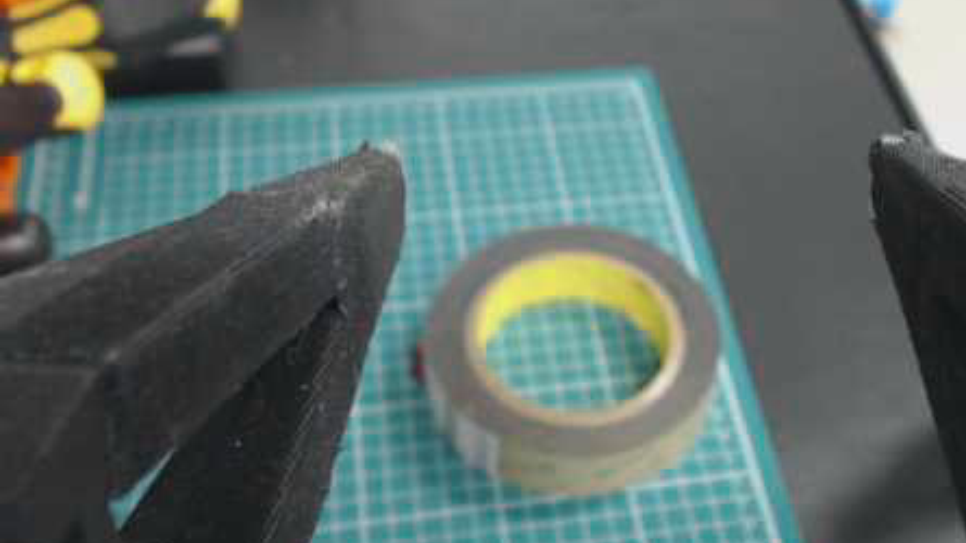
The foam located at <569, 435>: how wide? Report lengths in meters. 0.116 m
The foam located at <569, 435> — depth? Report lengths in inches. 20.1 in
